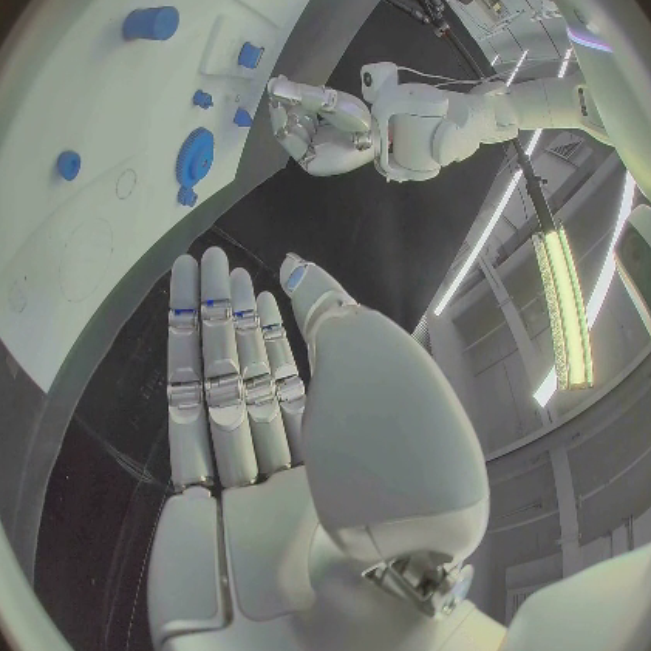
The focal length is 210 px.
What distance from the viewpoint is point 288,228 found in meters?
1.077

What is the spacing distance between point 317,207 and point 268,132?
0.706 metres

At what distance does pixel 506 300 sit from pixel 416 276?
5.418ft

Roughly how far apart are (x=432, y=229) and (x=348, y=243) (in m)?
0.526

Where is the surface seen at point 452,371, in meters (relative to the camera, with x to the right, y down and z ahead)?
(1.431, 0.407, 2.065)

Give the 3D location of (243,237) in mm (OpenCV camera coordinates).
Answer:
(-436, -379, 1029)

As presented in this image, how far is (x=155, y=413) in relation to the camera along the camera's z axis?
52.7cm

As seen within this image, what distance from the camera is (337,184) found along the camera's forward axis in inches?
39.56

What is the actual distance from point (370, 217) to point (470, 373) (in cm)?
225.6

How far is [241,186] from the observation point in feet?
1.381

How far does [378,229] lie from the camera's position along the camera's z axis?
1.119 m

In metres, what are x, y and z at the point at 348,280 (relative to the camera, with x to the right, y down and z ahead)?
(0.139, -0.216, 1.235)

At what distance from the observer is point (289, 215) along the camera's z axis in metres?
1.050

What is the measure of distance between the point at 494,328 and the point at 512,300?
15.52 inches

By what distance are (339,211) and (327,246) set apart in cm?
17.3

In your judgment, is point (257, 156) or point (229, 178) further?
point (257, 156)

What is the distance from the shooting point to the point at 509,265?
2140mm

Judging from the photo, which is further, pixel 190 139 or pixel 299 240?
pixel 299 240

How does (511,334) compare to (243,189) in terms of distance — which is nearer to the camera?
(243,189)

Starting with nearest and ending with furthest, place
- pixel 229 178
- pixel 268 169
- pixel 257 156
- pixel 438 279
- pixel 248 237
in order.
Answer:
1. pixel 229 178
2. pixel 257 156
3. pixel 268 169
4. pixel 248 237
5. pixel 438 279

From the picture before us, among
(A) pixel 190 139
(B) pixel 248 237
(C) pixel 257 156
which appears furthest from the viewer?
(B) pixel 248 237

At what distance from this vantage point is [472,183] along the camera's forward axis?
1.006 meters

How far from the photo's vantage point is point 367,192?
1.029m
